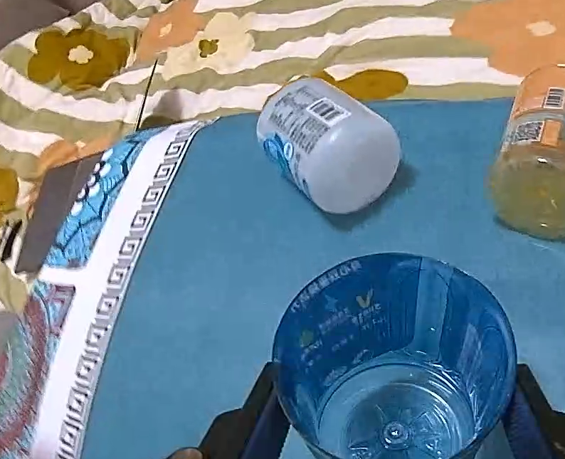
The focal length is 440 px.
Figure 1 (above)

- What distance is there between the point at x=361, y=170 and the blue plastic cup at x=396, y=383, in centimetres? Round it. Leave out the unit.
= 13
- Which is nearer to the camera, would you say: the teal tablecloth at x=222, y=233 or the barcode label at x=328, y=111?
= barcode label
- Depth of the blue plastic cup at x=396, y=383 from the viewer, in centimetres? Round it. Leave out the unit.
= 13
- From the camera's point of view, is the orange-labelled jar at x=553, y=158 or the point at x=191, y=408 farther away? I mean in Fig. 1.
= point at x=191, y=408
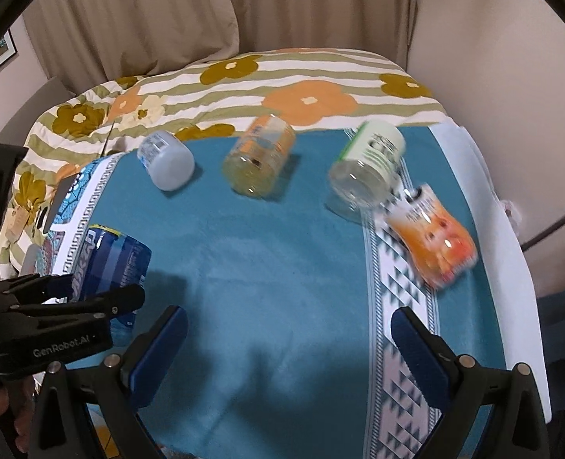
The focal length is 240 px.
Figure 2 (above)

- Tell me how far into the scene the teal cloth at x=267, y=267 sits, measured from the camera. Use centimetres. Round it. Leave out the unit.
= 22
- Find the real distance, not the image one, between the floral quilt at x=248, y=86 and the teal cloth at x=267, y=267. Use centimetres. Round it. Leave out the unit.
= 77
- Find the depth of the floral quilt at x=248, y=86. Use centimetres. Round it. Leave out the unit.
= 75
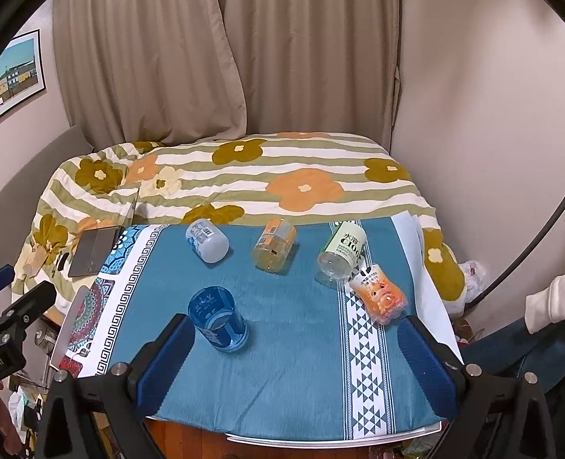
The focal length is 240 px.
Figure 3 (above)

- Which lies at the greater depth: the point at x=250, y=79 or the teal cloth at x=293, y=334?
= point at x=250, y=79
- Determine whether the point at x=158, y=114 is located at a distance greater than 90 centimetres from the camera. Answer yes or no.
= Yes.
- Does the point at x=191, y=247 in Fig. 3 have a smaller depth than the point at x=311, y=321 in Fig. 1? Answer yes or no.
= No.
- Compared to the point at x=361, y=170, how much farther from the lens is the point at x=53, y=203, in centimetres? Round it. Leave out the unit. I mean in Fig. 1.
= 55
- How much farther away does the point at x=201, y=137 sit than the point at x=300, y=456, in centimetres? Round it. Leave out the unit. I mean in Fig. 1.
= 18
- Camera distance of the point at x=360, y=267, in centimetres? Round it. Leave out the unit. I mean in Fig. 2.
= 21
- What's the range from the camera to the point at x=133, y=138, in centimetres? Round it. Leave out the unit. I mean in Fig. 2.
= 71
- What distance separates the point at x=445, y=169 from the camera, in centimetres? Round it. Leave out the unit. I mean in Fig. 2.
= 27
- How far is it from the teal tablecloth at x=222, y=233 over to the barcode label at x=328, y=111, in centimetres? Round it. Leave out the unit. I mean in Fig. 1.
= 11
